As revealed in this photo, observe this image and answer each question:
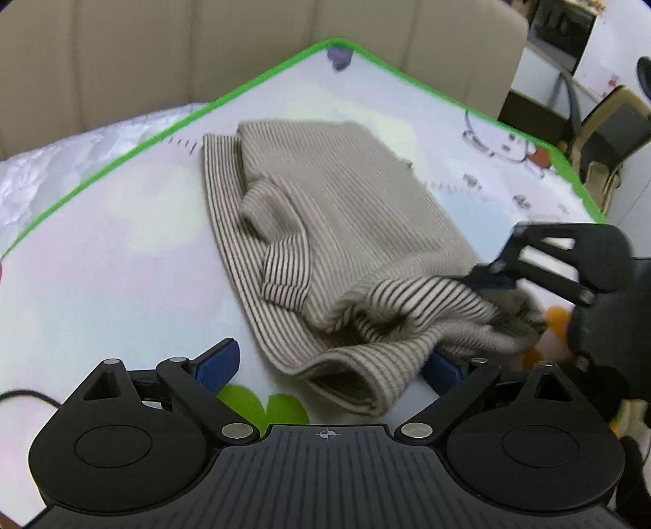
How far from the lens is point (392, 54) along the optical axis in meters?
0.408

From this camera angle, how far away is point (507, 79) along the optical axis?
48.6 cm

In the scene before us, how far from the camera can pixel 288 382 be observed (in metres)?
0.163

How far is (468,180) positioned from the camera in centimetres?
33.7

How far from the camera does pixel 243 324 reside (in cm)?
18.3

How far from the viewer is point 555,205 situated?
0.362 meters

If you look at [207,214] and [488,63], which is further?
[488,63]

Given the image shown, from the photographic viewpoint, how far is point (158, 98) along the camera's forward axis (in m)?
0.330

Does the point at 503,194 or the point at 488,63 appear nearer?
the point at 503,194

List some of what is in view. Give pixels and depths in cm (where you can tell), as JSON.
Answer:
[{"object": "beige striped knit sweater", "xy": [333, 228]}, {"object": "beige padded headboard", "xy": [202, 49], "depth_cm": 30.6}, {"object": "pale cartoon-print mat", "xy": [101, 264], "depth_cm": 18.2}, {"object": "crinkled plastic sheet", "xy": [49, 163]}, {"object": "chair", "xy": [610, 135]}]

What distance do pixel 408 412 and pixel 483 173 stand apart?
34.2 centimetres

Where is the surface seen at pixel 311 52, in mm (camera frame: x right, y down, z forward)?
(-28, -324, 366)

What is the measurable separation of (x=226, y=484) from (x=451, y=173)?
14.81 inches

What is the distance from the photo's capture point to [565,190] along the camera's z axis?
1.375ft

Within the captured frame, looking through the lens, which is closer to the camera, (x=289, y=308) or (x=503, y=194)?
(x=289, y=308)

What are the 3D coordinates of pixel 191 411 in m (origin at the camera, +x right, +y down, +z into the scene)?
(-0.037, 0.038, 0.066)

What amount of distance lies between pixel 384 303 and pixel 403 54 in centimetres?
48.2

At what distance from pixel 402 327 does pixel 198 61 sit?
42.7 centimetres
